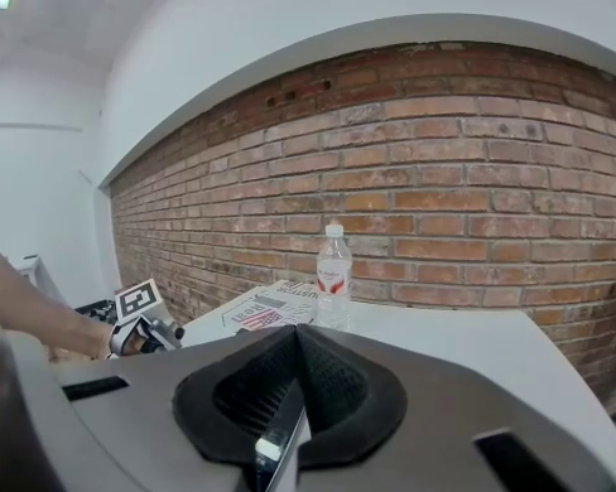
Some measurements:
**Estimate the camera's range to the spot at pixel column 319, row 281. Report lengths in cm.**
Approximately 35.3 centimeters.

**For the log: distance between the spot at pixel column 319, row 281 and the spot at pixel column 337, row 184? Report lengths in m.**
It's about 0.275 meters.

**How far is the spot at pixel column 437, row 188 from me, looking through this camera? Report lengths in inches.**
15.6 inches.

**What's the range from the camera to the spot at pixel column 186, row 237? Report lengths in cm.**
The spot at pixel column 186, row 237 sits about 83.2 centimeters away.

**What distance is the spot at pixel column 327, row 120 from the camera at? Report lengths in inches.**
Roughly 18.4 inches.

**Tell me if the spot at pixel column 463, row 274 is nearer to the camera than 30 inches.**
yep

